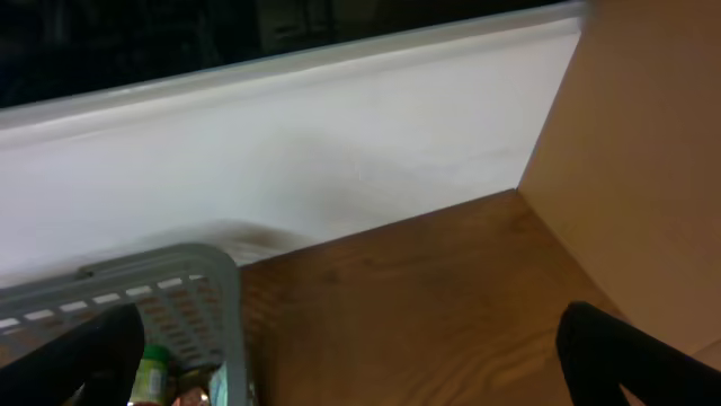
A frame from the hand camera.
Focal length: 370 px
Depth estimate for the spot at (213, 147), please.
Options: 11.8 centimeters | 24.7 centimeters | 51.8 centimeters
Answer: 51.8 centimeters
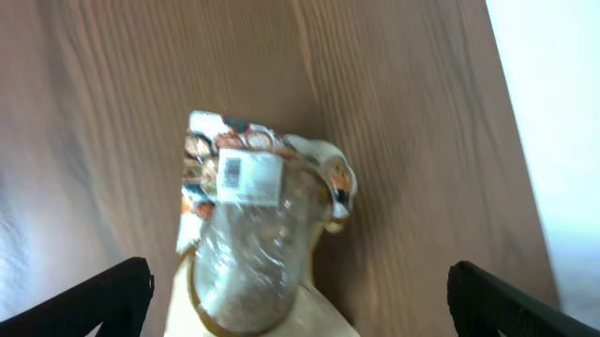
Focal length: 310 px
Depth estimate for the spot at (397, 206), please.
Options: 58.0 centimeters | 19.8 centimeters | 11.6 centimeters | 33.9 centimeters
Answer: 33.9 centimeters
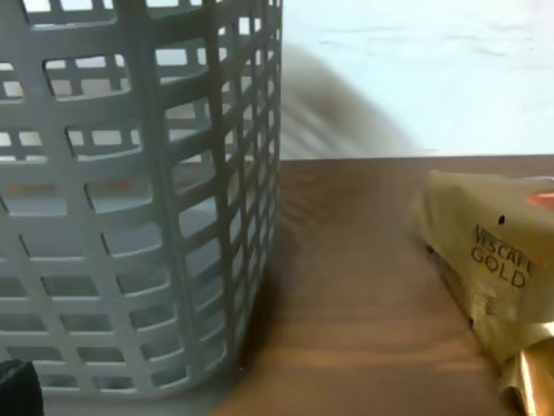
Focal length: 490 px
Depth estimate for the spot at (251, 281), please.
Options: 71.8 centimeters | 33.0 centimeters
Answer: 33.0 centimeters
